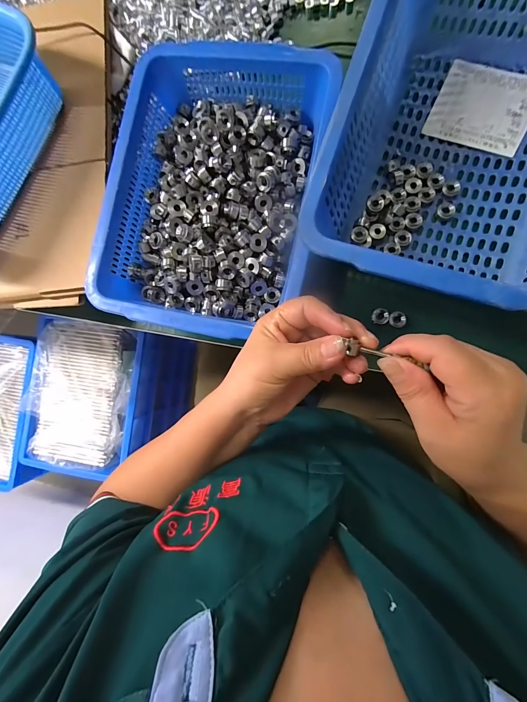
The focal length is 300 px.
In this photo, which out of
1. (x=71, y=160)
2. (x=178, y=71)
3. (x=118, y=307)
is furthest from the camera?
(x=71, y=160)

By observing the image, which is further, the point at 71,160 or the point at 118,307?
the point at 71,160

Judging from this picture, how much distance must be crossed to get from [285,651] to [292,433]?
20.4 cm

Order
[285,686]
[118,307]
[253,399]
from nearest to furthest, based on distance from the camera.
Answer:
[285,686]
[253,399]
[118,307]

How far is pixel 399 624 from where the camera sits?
5.69 inches

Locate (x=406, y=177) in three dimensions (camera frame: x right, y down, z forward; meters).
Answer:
(0.176, -0.213, 0.368)

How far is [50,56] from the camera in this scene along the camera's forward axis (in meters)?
0.379

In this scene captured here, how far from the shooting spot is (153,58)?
1.076ft

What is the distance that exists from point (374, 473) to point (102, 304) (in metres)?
0.313

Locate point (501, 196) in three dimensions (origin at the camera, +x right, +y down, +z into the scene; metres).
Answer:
(0.285, -0.185, 0.358)

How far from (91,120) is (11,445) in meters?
0.833

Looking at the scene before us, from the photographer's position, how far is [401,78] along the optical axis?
373 mm

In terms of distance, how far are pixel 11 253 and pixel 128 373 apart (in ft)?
1.464

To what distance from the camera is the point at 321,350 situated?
0.211 metres

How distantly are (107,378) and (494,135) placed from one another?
0.855 metres

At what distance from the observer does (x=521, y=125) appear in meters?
0.354

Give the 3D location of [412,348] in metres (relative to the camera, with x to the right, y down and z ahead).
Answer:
(0.099, -0.002, 0.199)

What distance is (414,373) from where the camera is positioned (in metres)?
0.197

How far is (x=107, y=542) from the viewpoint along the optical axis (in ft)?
0.751

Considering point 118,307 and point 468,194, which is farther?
point 468,194

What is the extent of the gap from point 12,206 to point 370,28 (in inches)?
17.44

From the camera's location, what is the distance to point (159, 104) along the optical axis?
0.359 metres
